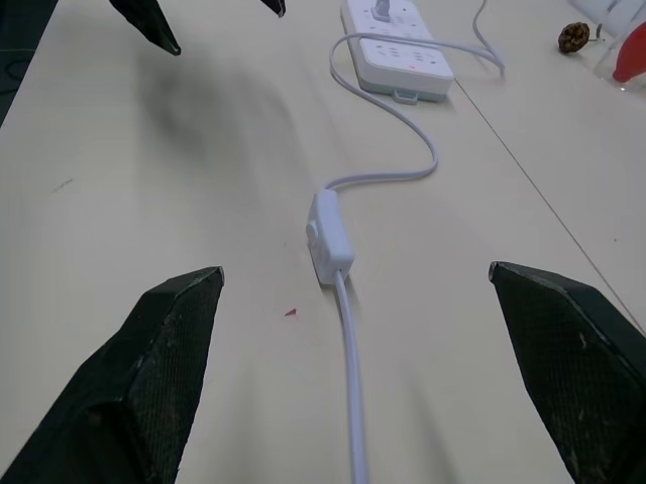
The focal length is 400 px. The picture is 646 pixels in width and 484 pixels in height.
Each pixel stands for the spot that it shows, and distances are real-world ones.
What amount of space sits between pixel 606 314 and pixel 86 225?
229 millimetres

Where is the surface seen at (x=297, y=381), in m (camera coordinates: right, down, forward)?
(-0.010, 0.066, 0.186)

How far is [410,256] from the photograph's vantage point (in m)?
0.253

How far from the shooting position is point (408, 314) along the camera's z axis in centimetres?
22.5

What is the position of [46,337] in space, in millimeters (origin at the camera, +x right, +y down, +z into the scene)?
(-120, 42, 174)

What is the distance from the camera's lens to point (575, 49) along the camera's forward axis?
0.554 m

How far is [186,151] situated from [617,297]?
316 mm

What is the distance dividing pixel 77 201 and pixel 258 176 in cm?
10.8

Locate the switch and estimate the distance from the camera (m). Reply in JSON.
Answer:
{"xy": [330, 237], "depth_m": 0.213}

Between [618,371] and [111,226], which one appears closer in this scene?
[618,371]

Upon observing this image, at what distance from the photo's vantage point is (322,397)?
184mm

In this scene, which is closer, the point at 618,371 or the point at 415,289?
the point at 618,371

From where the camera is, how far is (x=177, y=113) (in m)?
0.292

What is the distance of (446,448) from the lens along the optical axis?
0.599 ft

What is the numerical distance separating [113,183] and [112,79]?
0.115 metres

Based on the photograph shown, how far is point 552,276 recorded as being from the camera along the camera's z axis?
83 millimetres

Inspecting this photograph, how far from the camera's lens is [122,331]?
0.067 metres

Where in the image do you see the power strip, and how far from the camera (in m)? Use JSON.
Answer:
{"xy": [399, 51], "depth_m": 0.390}

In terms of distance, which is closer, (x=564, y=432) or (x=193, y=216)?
(x=564, y=432)
